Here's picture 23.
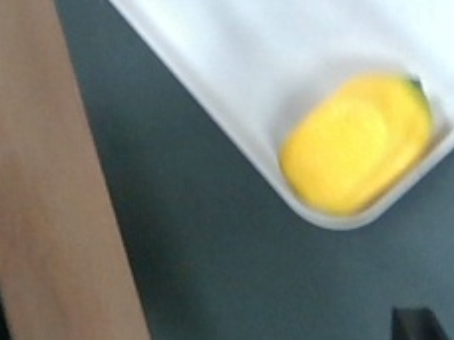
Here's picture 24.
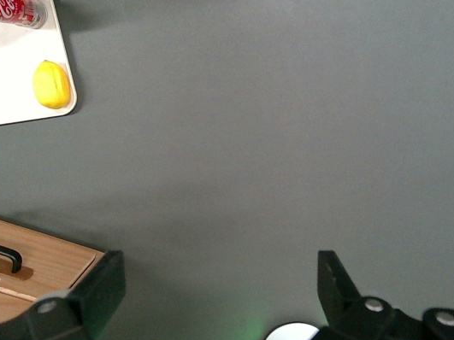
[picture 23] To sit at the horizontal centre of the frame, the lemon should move left.
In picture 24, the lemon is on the left.
